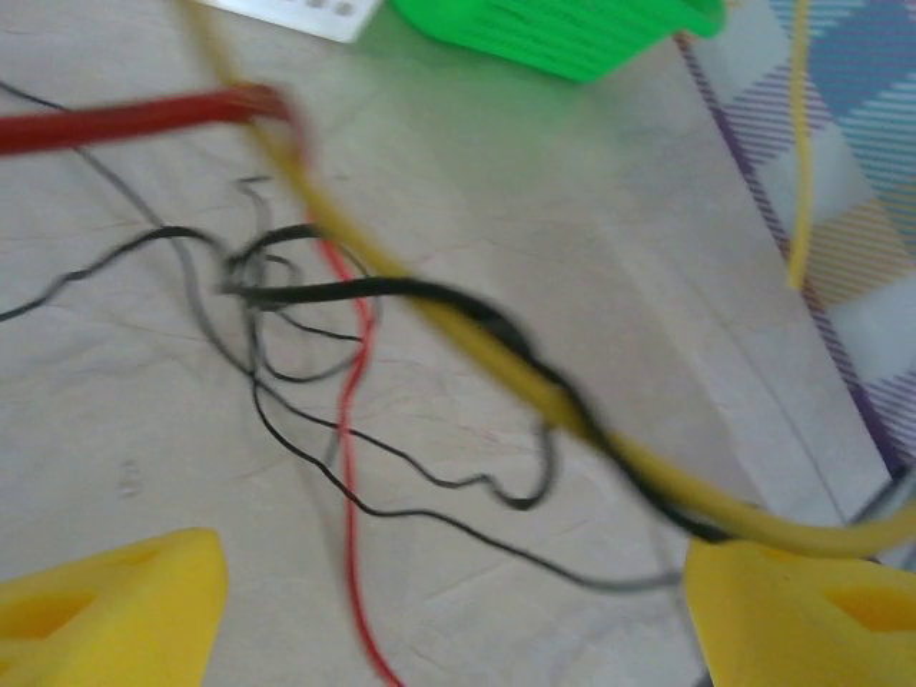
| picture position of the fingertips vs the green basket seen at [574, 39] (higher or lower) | lower |
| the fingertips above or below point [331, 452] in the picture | below |
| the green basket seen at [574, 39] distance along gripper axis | 13.4 in |
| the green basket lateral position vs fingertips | 3.2 in right |
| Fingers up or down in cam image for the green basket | up |
